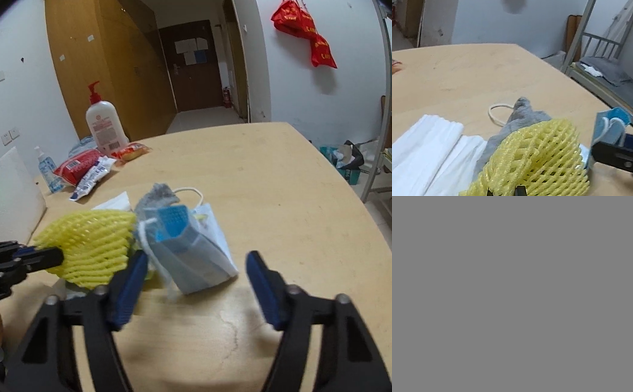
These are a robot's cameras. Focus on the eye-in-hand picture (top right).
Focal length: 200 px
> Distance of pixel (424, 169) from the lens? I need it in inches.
approximately 6.3 inches
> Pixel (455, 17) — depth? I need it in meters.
approximately 1.443 meters
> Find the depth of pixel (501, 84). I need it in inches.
approximately 13.8 inches
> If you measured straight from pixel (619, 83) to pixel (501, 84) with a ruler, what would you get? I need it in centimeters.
approximately 147.9 centimeters
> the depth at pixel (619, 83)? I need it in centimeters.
approximately 152.2 centimeters
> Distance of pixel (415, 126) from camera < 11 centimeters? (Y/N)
N
